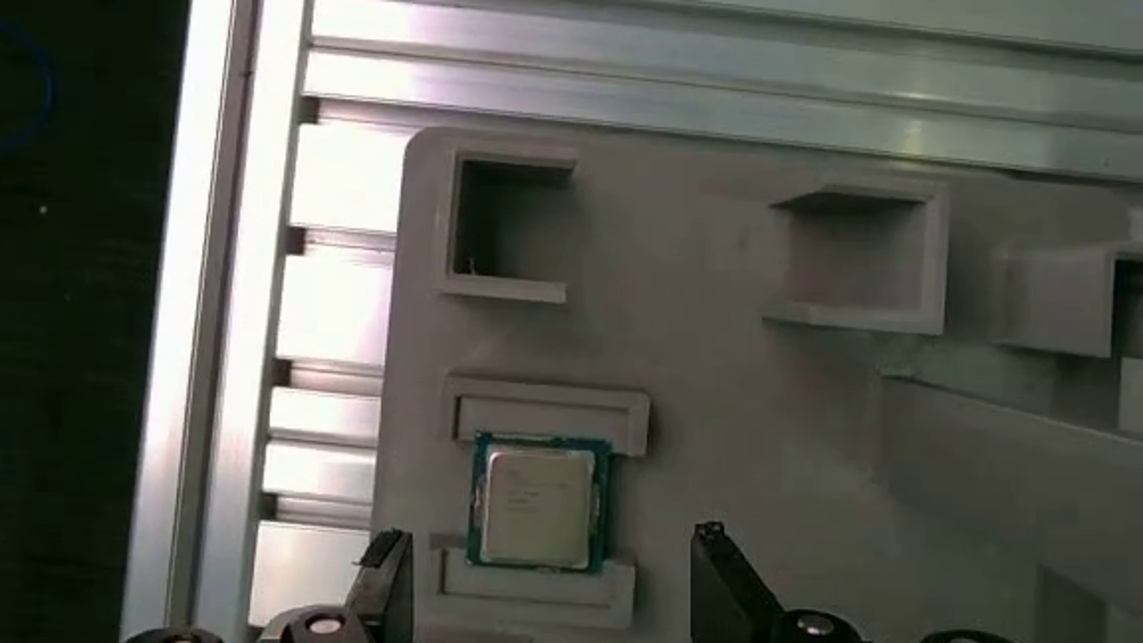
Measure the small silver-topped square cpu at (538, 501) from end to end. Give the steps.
Physical span ≈ 3.5 cm
Edges: (534, 566), (542, 439)
Span in pixels = sqrt((542 - 534)^2 + (566 - 439)^2) = 127 px
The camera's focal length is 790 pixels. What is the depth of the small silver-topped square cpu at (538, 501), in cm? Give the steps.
Depth = focal length * physical span / span in pixels = 790 * 3.5 / 127 = 21.8 cm
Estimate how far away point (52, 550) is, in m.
1.064
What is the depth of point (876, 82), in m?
0.241
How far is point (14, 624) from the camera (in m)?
1.063
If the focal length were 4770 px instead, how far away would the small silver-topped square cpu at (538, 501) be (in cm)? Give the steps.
Depth = focal length * physical span / span in pixels = 4770 * 3.5 / 127 = 131.5 cm
